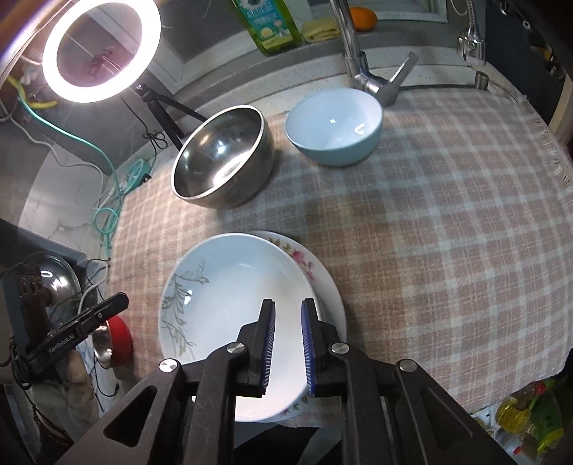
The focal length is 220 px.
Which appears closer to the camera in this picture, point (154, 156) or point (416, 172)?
point (416, 172)

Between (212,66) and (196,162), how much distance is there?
1.224ft

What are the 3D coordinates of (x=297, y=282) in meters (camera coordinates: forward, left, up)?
(0.187, -0.008, -0.029)

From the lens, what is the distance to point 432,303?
174mm

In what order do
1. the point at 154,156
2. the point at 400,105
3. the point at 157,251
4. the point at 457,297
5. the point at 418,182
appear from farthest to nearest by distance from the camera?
1. the point at 154,156
2. the point at 157,251
3. the point at 400,105
4. the point at 418,182
5. the point at 457,297

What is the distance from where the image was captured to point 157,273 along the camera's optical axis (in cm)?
31.6

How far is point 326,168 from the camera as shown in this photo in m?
0.251

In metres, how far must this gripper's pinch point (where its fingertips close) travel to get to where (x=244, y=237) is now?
0.093

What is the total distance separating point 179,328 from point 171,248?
145mm

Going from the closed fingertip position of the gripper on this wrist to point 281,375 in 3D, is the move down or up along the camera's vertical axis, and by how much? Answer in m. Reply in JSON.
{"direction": "down", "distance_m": 0.079}

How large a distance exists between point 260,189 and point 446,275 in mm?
238

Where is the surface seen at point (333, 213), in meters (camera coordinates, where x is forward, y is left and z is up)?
(0.233, -0.049, 0.038)

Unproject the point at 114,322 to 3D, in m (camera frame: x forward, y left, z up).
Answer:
(0.280, 0.299, -0.127)

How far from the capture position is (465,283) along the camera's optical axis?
16.4 cm

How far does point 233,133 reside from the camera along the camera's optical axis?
271 millimetres

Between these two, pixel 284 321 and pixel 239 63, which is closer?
pixel 284 321

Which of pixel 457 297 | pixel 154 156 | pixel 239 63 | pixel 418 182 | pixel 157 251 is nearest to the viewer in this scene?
pixel 457 297

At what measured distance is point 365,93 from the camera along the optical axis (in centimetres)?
19.5

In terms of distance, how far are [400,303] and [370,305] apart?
0.030 meters

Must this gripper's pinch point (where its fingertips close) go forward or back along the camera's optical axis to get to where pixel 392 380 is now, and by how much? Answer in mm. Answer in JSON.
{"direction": "back", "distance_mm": 67}

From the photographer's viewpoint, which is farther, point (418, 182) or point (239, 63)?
point (239, 63)

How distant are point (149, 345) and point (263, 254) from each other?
0.882ft

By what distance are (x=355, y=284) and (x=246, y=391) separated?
0.163m

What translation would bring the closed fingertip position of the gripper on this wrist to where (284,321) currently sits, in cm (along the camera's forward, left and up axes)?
(6.8, 0.4, -3.1)

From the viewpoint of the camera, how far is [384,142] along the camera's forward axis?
235mm

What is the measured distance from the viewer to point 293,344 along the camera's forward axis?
0.186m

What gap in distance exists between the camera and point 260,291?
0.214m
